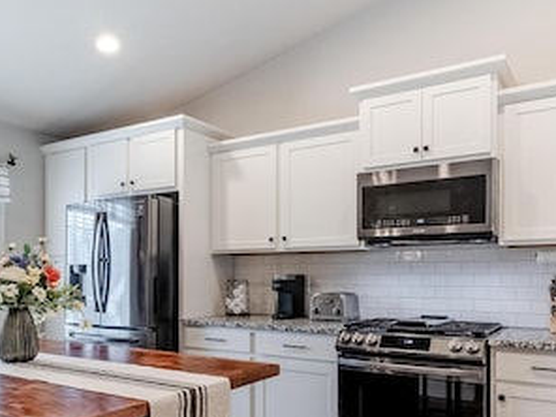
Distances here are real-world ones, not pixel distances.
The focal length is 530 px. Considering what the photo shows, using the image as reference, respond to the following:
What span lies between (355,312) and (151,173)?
1778 millimetres

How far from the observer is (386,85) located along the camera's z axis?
10.3 feet

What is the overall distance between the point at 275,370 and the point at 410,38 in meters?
2.58

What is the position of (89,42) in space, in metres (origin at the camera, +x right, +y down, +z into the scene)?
(-1.22, -1.05, 3.52)

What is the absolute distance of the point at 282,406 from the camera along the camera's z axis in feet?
10.3

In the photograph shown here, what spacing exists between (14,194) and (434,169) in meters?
3.35

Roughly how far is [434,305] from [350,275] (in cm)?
61

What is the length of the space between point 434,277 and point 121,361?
6.78 ft

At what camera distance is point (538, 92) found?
2.83 metres

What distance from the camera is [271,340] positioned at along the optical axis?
127 inches

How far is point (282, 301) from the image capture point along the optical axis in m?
3.67

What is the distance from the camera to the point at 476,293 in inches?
126

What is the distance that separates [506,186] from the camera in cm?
289

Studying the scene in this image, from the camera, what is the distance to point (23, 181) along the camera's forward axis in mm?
4451

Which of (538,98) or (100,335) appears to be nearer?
(538,98)

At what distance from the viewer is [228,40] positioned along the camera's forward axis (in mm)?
3791

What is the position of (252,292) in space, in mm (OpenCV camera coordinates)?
(-200, 659, 4044)

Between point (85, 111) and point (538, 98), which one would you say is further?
point (85, 111)

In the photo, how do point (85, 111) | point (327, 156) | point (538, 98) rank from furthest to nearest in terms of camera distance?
1. point (85, 111)
2. point (327, 156)
3. point (538, 98)

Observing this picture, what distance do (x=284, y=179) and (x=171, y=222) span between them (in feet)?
2.77

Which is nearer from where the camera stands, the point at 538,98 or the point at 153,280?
the point at 538,98

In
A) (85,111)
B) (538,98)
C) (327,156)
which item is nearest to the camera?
(538,98)

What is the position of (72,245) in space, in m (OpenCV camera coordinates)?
(-1.64, 0.30, 4.16)
